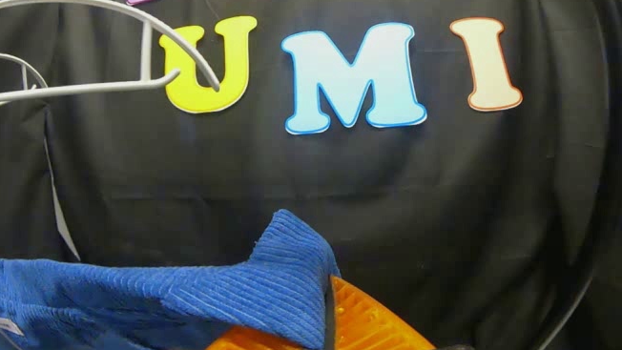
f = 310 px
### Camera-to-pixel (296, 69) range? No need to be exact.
Approximately 73 centimetres

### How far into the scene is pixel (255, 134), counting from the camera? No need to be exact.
Approximately 79 centimetres

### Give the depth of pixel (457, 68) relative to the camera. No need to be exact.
Approximately 70 centimetres

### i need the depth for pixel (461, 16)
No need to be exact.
Approximately 68 centimetres

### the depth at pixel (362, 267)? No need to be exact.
Approximately 80 centimetres

